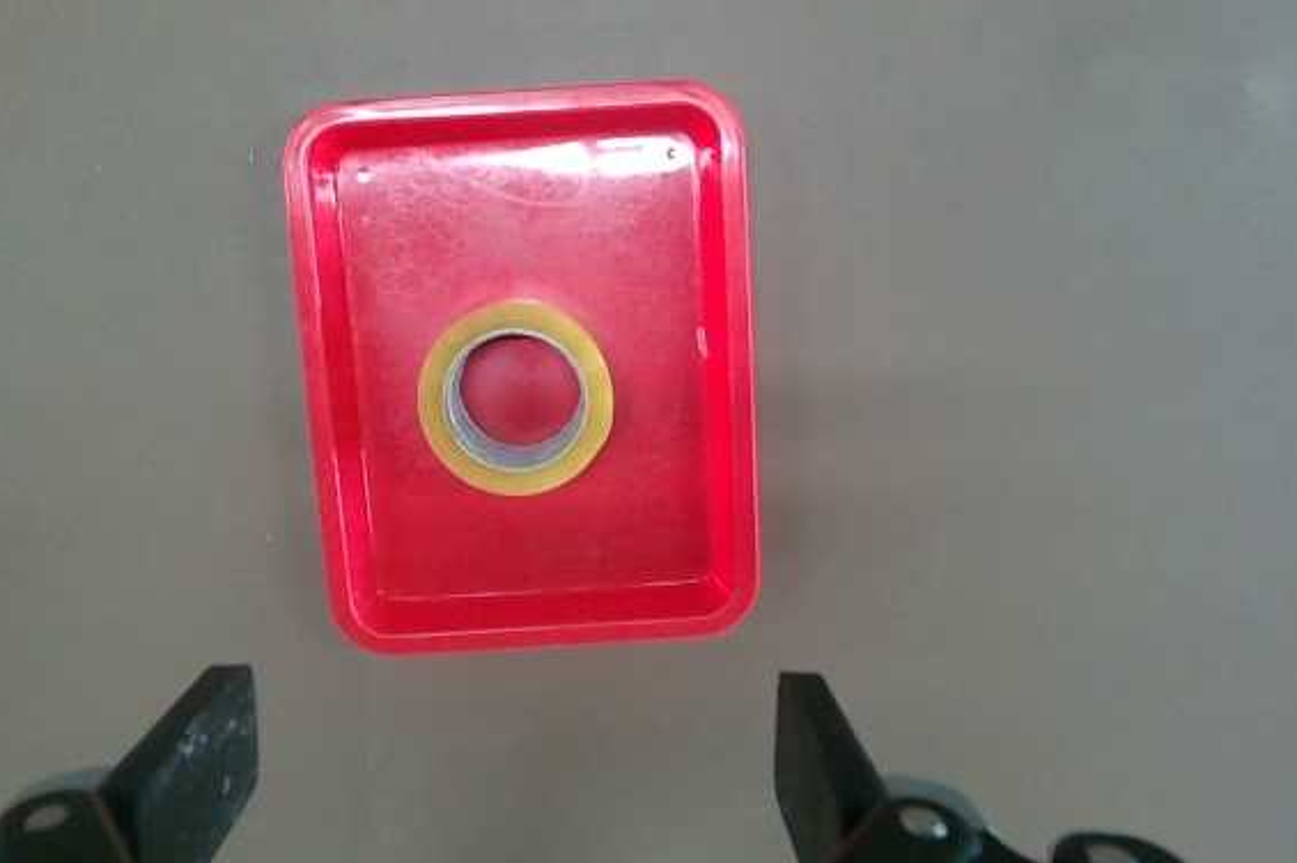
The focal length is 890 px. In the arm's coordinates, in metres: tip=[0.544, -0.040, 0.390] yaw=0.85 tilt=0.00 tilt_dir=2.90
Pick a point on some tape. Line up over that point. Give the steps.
Tape: pixel (490, 464)
Where the gripper would land: (562, 394)
Offset right in the image ≈ -0.041 m
Offset up in the image ≈ -0.033 m
Image right, in the arm's axes = (cos(yaw), sin(yaw)) = (cos(0.85), sin(0.85)) = (0.660, 0.751)
Image up, in the arm's axes = (-sin(yaw), cos(yaw)) = (-0.751, 0.660)
Move = offset right · image right + offset up · image up = -0.041 · (0.660, 0.751) + (-0.033) · (-0.751, 0.660) = (-0.002, -0.053) m
Target = tip + move = (0.544, -0.040) + (-0.002, -0.053) = (0.542, -0.093) m
Length of the move = √((-0.002)² + (-0.053)²) = 0.053 m
Already lined up (within 0.02 m)? 0.053 ≥ 0.02, so no
